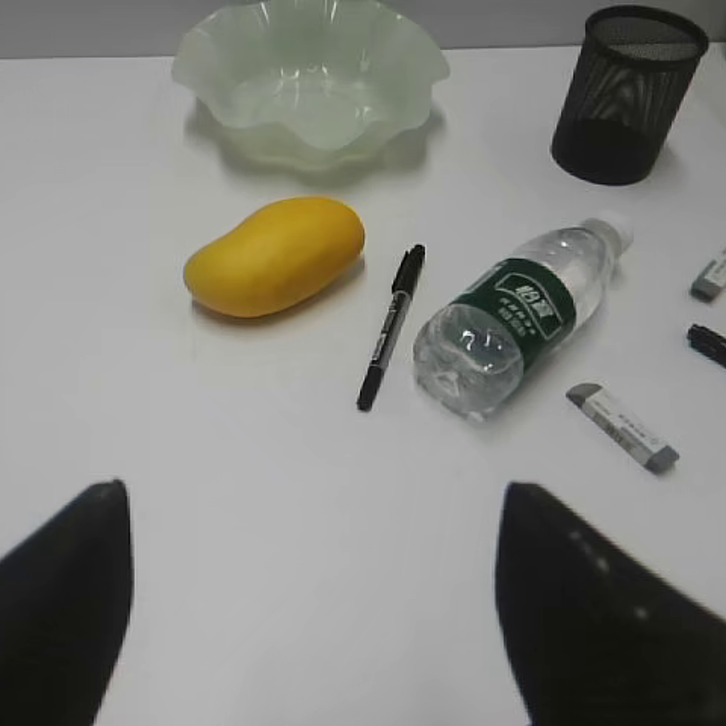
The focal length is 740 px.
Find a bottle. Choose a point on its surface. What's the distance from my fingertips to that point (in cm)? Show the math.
Where the fingertips would meet: pixel (312, 556), depth: about 12.0 cm
Bottle: pixel (474, 351), depth: about 39.4 cm
Forward = object depth - fingertip depth = 39.4 - 12.0 = 27.4 cm
Right of the fingertips: about 9.2 cm
Down from the fingertips: about -2.7 cm
Total distance = sqrt(forward^2 + right^2 + down^2) = sqrt(27.4^2 + 9.2^2 + (-2.7)^2) = 29.0 cm
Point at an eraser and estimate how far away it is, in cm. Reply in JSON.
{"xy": [723, 268], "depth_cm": 48.4}
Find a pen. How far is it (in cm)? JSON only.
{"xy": [404, 286], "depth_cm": 47.7}
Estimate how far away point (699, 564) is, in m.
0.364
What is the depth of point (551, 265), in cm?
42.3
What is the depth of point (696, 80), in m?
0.659
